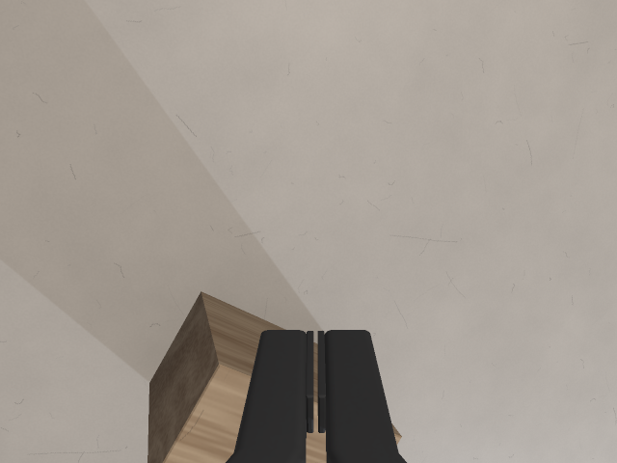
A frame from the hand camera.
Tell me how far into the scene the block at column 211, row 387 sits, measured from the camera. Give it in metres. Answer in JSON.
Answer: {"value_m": 0.142}
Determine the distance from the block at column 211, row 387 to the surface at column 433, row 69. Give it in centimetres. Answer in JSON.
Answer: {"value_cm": 15.0}
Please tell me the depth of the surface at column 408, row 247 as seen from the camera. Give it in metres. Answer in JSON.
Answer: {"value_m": 0.221}
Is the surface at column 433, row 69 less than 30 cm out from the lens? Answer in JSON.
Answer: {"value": true}
